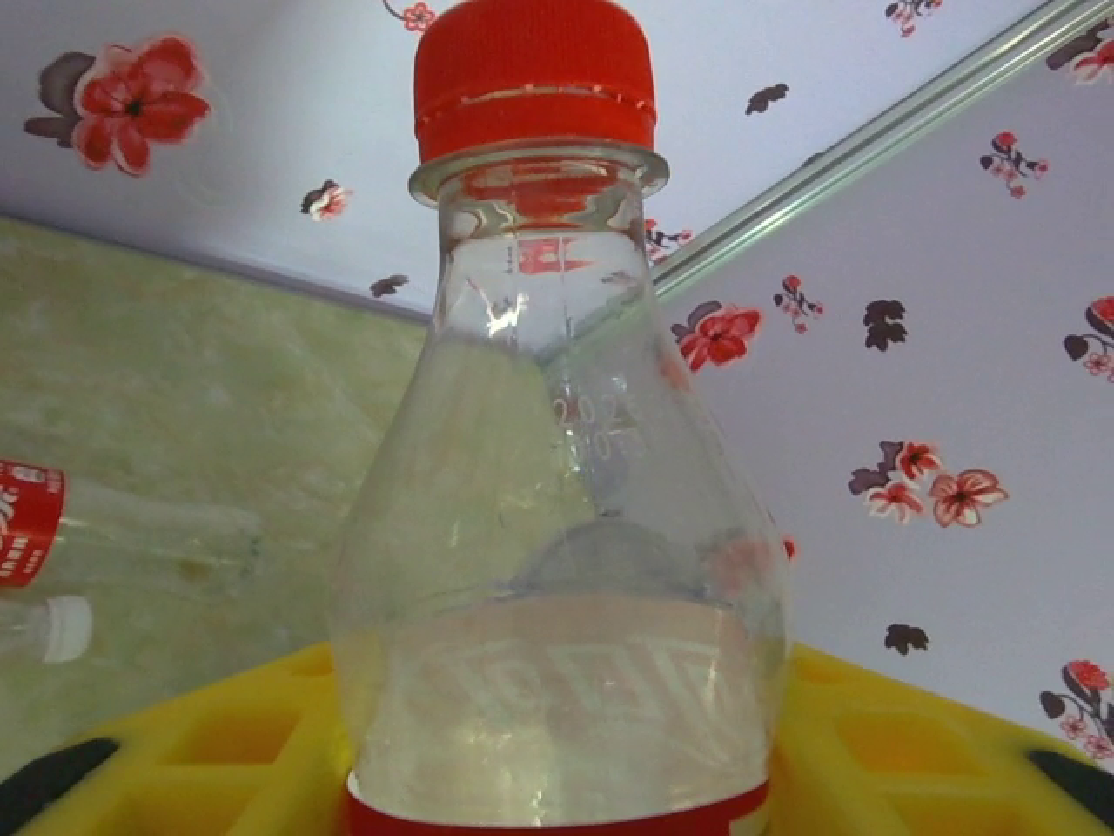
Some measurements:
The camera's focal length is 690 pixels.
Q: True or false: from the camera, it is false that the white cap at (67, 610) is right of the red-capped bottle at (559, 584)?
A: true
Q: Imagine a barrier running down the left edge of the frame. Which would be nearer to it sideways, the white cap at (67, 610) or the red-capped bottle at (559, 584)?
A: the white cap
